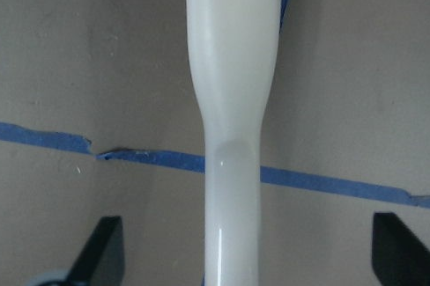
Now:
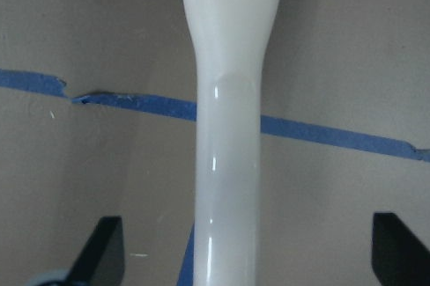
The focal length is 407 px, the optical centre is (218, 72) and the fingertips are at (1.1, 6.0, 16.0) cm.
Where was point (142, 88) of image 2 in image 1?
[157, 145]
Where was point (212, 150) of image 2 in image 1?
[218, 200]
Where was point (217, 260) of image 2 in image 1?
out of view
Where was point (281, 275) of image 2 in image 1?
out of view
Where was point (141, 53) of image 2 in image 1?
[156, 114]
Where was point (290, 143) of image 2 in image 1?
[292, 191]
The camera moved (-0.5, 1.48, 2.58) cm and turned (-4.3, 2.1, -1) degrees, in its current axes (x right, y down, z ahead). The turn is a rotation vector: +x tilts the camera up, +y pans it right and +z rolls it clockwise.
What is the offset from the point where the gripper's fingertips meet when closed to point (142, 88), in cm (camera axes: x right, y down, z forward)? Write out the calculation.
In image 1: (157, 145)
Lens distortion: small
Corrected for the turn = (157, 145) rotated by (4.3, -2.1, 1) degrees = (141, 113)
Parallax in y = 113 - 88 = 25 px
Pixels from centre = 113 - 72 = 41 px
Depth = (focal length × move down - pixels from centre × move ahead) / parallax = (407 × 1.48 - 41 × 2.58) / 25 = (602.36 - 105.78) / 25 = 496.58 / 25 = 19.9 cm
Right of the camera = (x - centre x) × depth / focal length = (142 - 218) × 19.9 / 407 = -3.7 cm
Down from the camera = (y - centre y) × depth / focal length = (88 - 72) × 19.9 / 407 = 0.8 cm
From the fingertips = (right, down, depth) - fingertips = (-3.7, 0.8, 19.9) - (1.1, 6.0, 16.0) = (-4.8, -5.2, 3.9) cm
Between the fingers? no
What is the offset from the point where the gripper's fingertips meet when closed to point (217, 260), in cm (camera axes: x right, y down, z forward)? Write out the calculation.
In image 1: out of view, so can't triangulate
Depth by eye ≈ 14.3 cm
Right of the camera = (x - centre x) × depth / focal length = (217 - 218) × 14.3 / 407 = 0.0 cm
Down from the camera = (y - centre y) × depth / focal length = (260 - 72) × 14.3 / 407 = 6.6 cm
From the fingertips = (right, down, depth) - fingertips = (0.0, 6.6, 14.3) - (1.1, 6.0, 16.0) = (-1.1, 0.6, -1.7) cm
Between the fingers? yes
